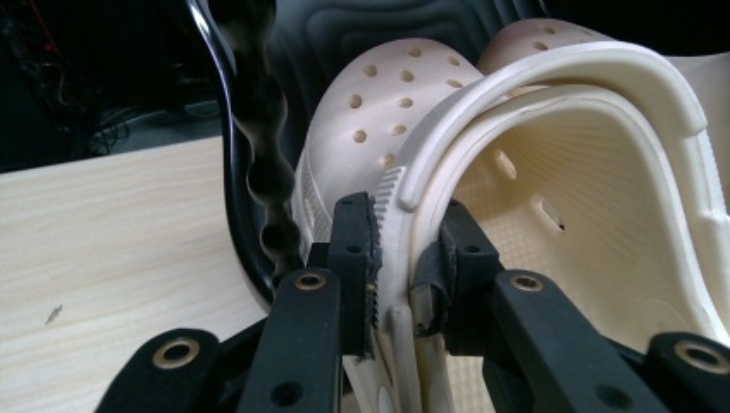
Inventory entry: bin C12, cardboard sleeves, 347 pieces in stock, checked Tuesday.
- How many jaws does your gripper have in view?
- Your gripper has two jaws in view.
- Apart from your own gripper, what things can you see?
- I can see pale clogs with holes in them, a black ridged holder, a twisted black post, a light wooden surface and some cables in the dark background.
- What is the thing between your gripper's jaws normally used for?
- It is normally worn on the foot for walking around.
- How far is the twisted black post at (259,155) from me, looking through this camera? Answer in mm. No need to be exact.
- about 120 millimetres
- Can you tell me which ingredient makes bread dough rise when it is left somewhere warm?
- Yeast
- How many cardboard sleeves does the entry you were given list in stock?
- The entry lists 347 pieces in stock.
